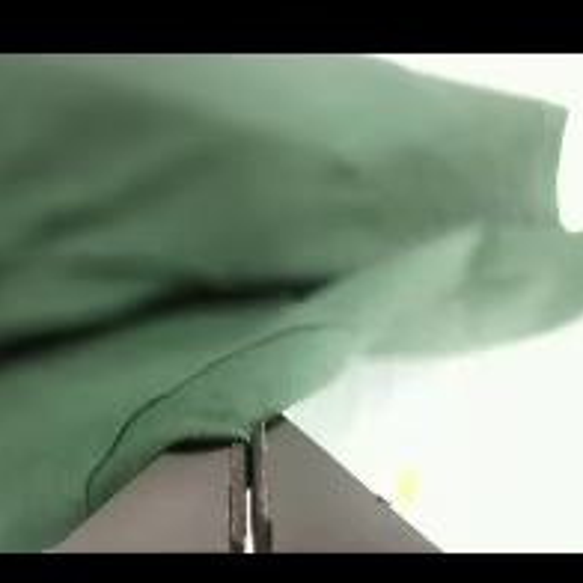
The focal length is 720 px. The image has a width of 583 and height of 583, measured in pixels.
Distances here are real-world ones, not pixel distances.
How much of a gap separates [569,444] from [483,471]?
7.13 inches

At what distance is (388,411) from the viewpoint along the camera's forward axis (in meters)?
0.515

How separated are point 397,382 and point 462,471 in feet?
0.447

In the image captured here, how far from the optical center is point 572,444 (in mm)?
763

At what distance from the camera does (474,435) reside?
2.001 feet

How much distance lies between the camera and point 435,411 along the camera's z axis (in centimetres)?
56.2

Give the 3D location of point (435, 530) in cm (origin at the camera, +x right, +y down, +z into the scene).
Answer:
(11.6, 19.3, 57.6)

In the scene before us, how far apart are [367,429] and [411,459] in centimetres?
6.6

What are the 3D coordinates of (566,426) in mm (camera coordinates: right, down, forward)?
(284, 140, 748)

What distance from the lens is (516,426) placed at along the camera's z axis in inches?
26.20

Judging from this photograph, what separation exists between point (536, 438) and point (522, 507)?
6.7 centimetres

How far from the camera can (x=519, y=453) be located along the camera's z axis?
0.675 meters

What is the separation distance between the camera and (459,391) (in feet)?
1.917

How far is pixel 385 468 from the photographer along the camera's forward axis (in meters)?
0.518

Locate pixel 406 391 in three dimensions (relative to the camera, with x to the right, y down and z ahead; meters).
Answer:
(0.084, 0.073, 0.529)

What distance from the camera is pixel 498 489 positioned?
0.649 m

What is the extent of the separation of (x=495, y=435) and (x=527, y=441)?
68 millimetres
